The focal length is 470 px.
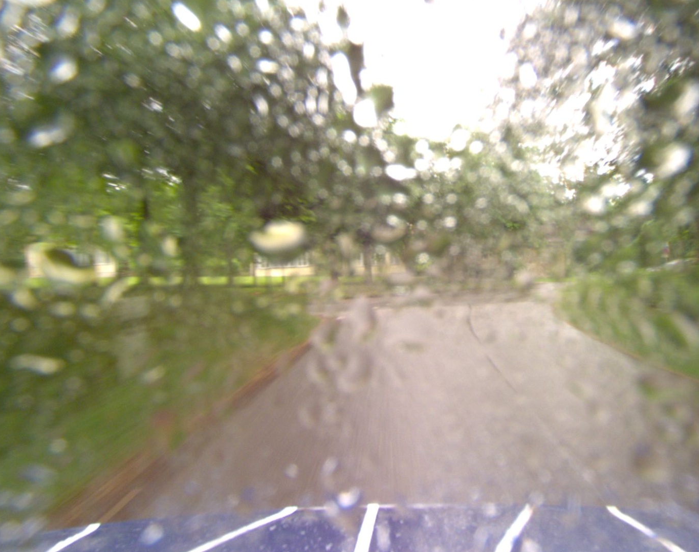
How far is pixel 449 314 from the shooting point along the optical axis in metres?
19.5

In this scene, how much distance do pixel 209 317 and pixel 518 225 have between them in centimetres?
3791

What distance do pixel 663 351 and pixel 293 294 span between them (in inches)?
915

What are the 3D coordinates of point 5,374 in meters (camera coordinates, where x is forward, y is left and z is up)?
(5.90, 4.14, -1.19)

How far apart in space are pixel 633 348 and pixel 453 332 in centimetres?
533

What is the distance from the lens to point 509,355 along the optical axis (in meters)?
9.21

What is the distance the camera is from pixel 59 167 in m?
12.0

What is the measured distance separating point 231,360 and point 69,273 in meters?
46.7

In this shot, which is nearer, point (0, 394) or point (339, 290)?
point (0, 394)

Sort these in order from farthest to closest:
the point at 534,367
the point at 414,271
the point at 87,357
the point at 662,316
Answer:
the point at 414,271, the point at 662,316, the point at 534,367, the point at 87,357

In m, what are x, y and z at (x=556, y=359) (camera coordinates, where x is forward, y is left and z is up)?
(8.77, -4.02, -1.61)

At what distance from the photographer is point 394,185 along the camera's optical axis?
33.7 m

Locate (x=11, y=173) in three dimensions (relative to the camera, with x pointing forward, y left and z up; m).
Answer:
(11.66, 8.07, 2.47)

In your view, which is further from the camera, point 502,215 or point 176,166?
point 502,215

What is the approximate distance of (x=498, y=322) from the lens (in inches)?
604

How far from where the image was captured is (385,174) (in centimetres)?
3191

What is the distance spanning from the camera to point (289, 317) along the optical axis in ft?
43.5

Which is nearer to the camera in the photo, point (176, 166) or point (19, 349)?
point (19, 349)

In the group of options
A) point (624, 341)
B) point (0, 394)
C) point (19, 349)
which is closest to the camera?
point (0, 394)

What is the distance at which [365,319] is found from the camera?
621 inches

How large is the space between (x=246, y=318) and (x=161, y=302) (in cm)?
193

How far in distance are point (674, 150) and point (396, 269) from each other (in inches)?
1679

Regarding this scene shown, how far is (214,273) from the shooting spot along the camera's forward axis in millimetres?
52419
